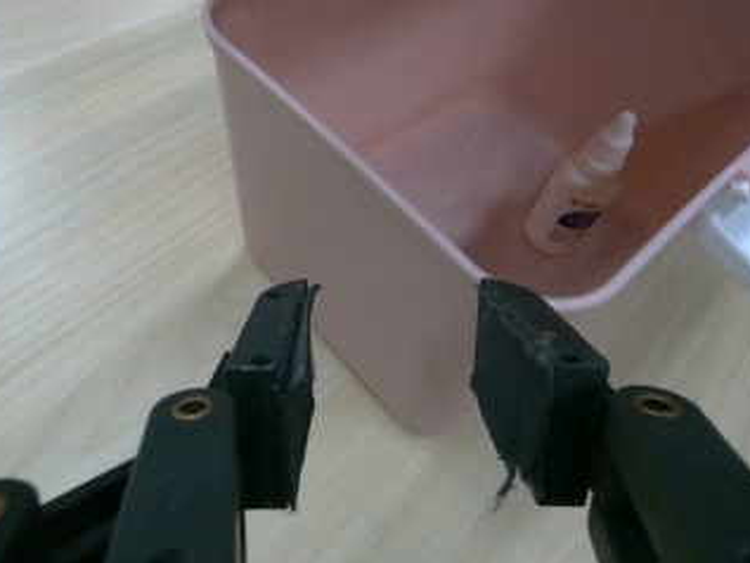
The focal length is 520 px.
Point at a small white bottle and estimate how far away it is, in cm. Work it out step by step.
Position in the image: (583, 185)
Edge pixels: (535, 246), (635, 117)
Size in the image = √((635 − 535)² + (246 − 117)²) = 163 px
Real size ≈ 8.1 cm
Distance = focal length × real size / size in the image = 520 × 8.1 / 163 = 25.8 cm
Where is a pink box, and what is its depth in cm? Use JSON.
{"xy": [412, 105], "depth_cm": 32.2}
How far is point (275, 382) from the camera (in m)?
0.072
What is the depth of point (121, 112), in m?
0.312
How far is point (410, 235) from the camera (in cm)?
13.5
